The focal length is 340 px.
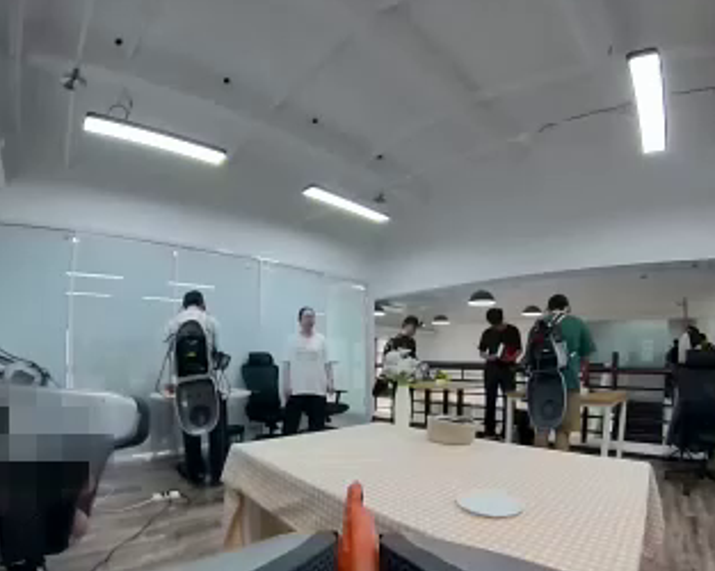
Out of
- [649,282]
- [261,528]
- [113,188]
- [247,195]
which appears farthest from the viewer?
[649,282]

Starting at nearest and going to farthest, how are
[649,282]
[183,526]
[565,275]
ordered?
[183,526] < [565,275] < [649,282]

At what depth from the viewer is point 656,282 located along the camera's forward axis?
500.0 centimetres

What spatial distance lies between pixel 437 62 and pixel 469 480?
11.235 ft

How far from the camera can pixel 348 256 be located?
18.155 ft

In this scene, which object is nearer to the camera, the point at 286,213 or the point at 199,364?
the point at 199,364

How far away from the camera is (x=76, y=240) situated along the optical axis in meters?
2.97

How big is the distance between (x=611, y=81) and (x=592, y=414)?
376.4 cm

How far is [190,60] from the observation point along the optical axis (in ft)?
9.21

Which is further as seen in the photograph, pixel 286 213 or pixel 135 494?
pixel 286 213

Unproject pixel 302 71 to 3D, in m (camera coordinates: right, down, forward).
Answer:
(-0.506, -2.027, 3.113)

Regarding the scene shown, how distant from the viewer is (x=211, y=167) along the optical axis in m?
4.15

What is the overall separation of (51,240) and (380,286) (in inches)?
177.61

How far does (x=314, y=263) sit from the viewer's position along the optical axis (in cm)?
503.6

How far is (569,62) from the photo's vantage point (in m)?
2.68

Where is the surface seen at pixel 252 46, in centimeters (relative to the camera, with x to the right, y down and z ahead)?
(-89.2, -210.5, 277.4)

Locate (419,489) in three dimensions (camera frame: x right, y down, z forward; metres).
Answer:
(0.151, 0.489, 0.730)

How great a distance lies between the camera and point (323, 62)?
3.02 meters

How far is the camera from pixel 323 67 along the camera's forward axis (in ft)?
10.06

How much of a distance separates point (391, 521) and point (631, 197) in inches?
170.77

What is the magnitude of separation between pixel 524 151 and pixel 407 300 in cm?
288.7

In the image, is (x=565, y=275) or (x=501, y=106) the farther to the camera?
(x=565, y=275)

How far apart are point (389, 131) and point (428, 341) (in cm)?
397.0
